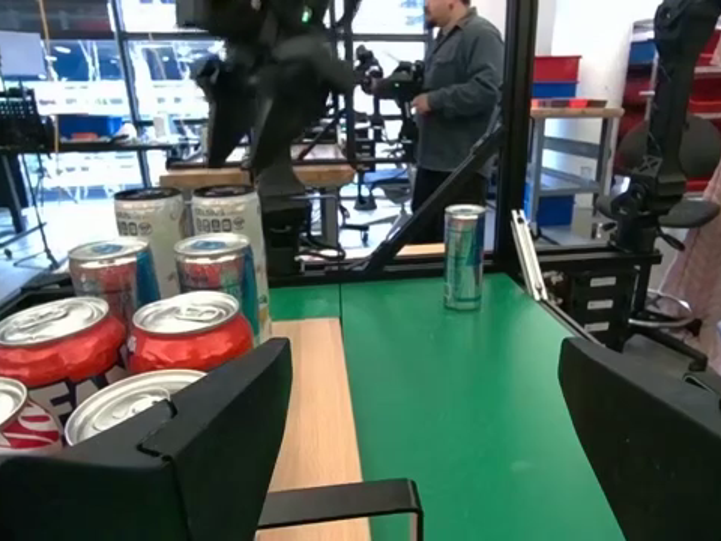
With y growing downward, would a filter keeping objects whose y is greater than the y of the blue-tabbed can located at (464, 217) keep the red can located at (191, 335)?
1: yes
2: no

1

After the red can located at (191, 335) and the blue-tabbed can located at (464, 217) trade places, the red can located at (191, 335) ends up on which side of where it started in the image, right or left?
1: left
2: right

2

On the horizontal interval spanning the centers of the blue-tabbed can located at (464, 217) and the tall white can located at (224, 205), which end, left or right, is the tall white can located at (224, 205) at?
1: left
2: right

1

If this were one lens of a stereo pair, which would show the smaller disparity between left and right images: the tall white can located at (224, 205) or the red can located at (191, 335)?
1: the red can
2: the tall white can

2

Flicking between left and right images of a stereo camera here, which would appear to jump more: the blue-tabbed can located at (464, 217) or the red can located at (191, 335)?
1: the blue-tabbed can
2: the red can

2

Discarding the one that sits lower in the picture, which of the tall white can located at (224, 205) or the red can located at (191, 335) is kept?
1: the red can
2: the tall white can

2

